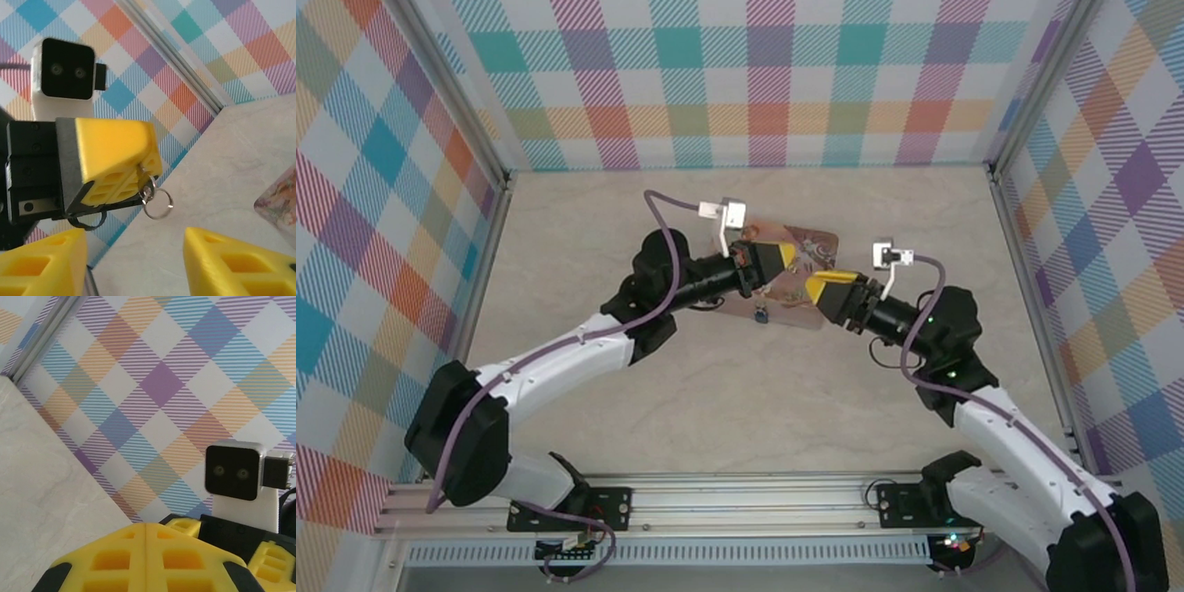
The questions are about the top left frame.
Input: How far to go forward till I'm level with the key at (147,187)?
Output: 0.03 m
